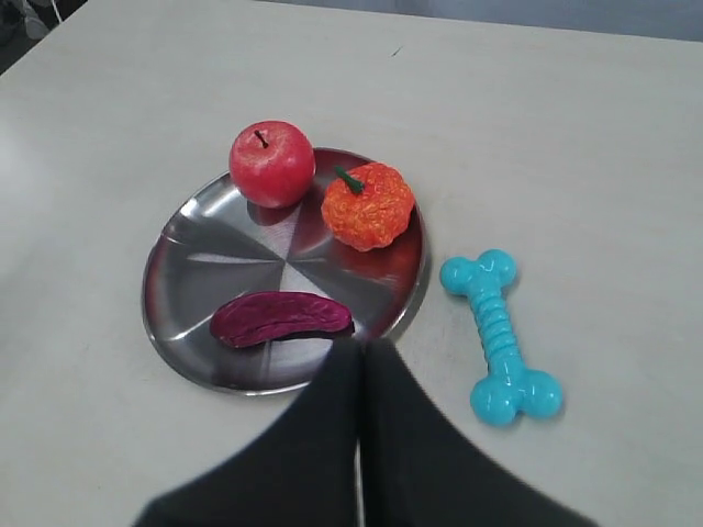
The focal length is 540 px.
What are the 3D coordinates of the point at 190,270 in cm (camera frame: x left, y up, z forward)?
(15.1, -2.8, 51.3)

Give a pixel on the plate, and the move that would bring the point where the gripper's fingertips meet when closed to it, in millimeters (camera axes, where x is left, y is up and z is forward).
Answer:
(191, 258), offset (154, 17, 400)

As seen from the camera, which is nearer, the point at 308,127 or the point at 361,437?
the point at 361,437

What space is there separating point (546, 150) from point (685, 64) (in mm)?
175

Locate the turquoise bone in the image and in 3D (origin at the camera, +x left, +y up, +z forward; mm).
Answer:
(501, 335), at (-108, -68, 389)

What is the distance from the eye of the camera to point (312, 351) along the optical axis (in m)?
0.440

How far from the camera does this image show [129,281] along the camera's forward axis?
531 millimetres

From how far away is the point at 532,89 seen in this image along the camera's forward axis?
570 mm

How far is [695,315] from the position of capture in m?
0.395

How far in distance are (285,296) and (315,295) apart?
0.082ft

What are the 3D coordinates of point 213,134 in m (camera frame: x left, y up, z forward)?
(0.162, 0.126, 0.640)

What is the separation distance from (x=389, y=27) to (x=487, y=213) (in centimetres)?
32.8

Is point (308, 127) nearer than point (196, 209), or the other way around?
point (196, 209)

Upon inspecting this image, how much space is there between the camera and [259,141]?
50.4cm

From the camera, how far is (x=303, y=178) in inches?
20.18

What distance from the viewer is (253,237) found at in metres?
0.524

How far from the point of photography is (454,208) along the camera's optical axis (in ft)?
1.638

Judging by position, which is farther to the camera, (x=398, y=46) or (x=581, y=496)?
(x=398, y=46)

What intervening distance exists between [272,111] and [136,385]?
343mm
